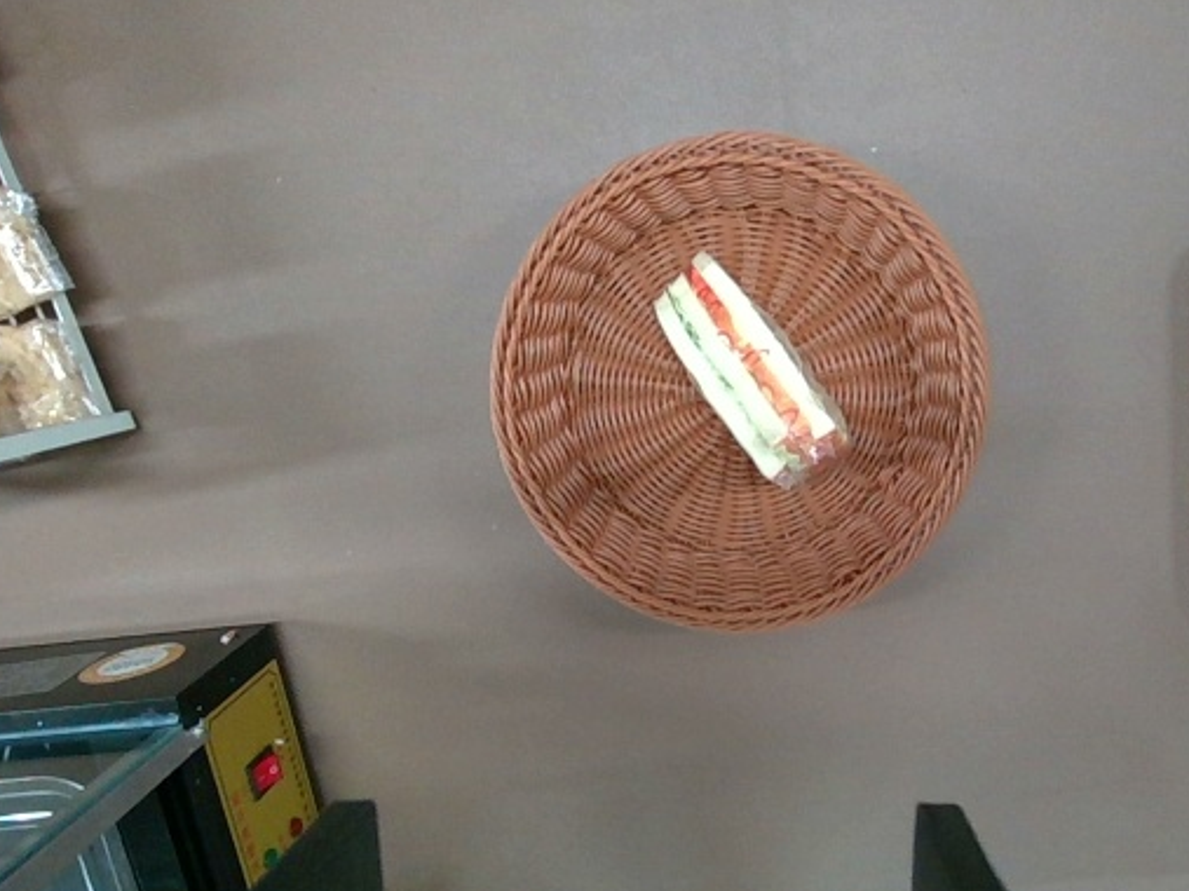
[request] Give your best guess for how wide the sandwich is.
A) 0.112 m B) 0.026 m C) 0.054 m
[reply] C
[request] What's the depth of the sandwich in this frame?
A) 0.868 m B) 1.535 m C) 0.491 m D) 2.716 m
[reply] C
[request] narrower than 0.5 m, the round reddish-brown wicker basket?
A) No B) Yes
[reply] B
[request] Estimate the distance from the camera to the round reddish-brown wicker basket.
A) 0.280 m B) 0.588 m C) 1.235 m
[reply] B
